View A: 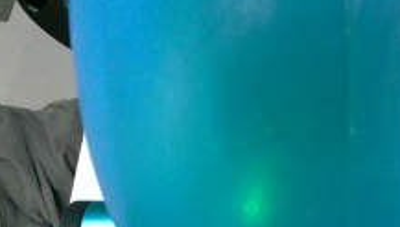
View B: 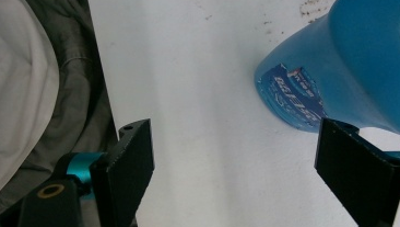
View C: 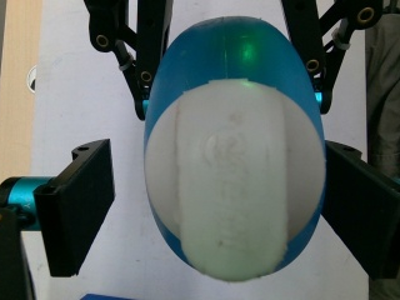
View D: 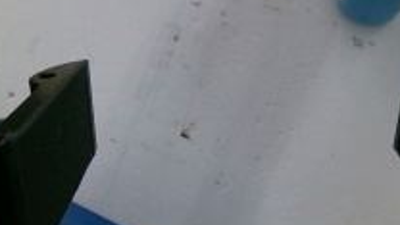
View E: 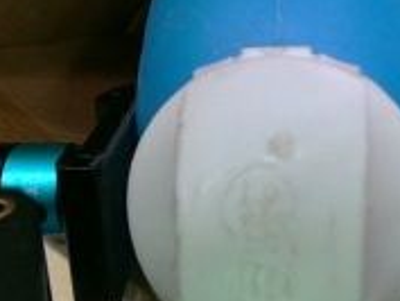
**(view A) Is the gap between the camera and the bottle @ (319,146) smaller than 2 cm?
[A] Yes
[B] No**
[B] No

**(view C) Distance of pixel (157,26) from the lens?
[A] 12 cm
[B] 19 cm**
[A] 12 cm

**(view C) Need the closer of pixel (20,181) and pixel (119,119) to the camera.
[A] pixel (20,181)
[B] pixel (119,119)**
[A] pixel (20,181)

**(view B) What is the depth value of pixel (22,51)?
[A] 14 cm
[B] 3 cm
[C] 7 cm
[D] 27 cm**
[D] 27 cm

